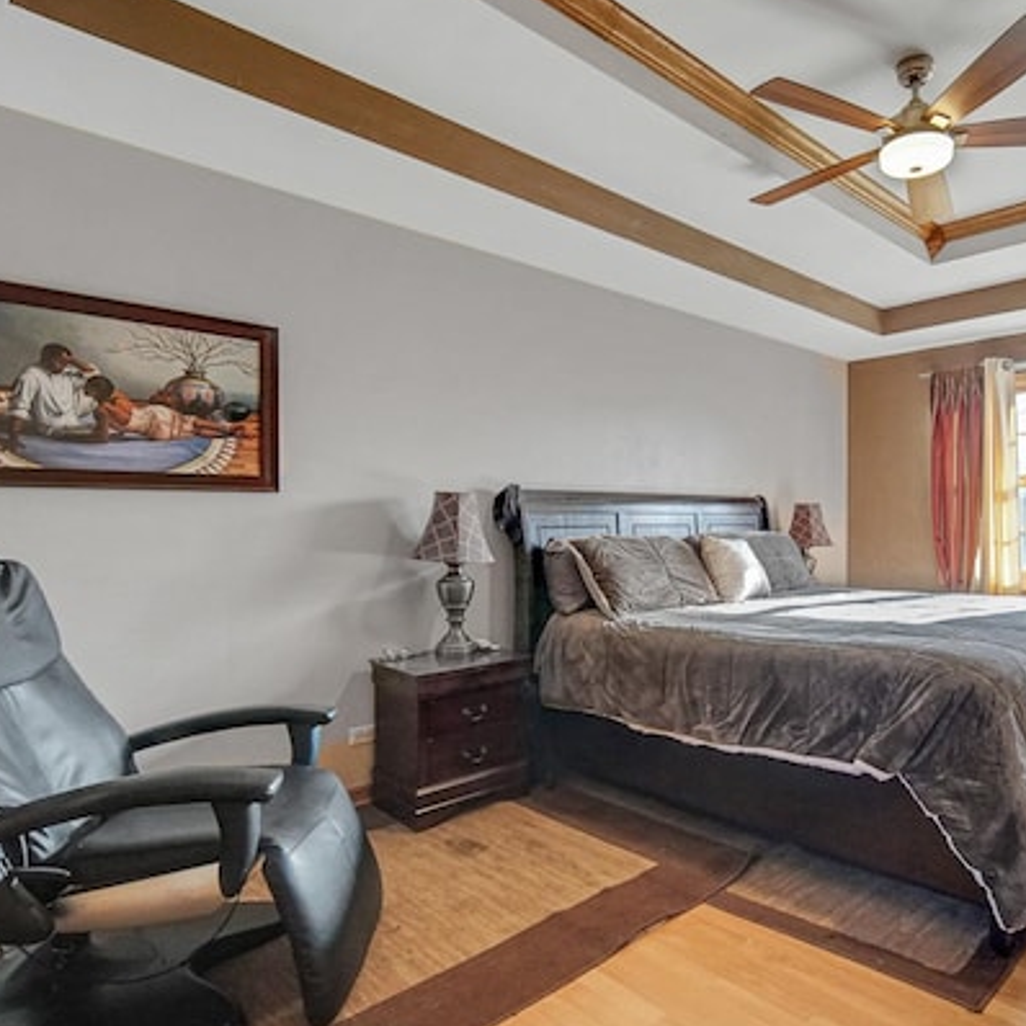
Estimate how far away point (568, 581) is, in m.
3.441
